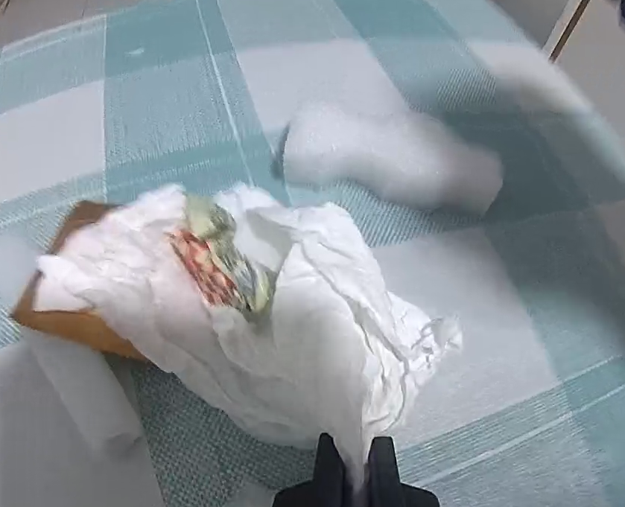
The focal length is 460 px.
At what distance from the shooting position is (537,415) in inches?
5.17

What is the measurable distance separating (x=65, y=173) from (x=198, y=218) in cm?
7.2

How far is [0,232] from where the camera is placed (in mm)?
147

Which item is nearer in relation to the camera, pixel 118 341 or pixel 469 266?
pixel 118 341

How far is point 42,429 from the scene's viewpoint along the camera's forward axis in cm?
11.3

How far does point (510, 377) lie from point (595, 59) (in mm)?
340

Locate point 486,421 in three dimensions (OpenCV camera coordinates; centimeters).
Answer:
(5.4, 5.2, 12.9)

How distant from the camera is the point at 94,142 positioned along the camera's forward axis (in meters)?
0.174

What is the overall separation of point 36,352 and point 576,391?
0.591ft

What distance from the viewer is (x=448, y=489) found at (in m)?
0.117

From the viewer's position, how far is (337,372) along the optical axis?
0.370ft

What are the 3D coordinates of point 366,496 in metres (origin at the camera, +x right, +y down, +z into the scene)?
(0.012, 0.055, 0.093)

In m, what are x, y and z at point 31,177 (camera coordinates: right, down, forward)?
(-0.115, -0.036, 0.162)

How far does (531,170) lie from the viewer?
0.188 m

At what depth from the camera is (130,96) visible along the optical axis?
0.190 m

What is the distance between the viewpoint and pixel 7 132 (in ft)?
0.576

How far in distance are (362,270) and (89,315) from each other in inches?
3.14

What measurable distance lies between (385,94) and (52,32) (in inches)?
7.83

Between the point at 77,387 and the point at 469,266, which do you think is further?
the point at 469,266

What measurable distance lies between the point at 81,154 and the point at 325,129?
0.100 meters

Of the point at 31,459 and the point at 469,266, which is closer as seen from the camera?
the point at 31,459
